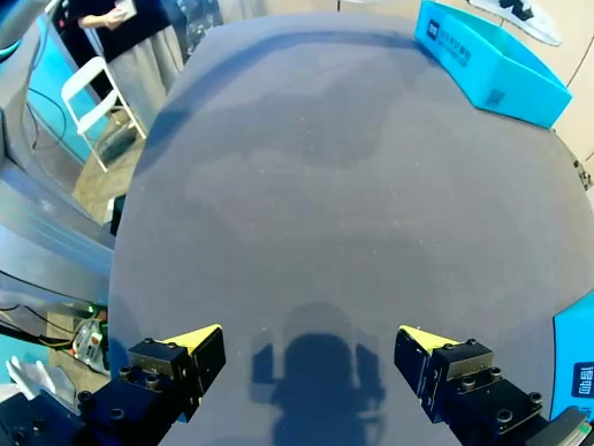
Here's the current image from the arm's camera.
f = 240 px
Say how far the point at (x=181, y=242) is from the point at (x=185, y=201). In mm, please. 60
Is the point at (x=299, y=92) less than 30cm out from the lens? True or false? false
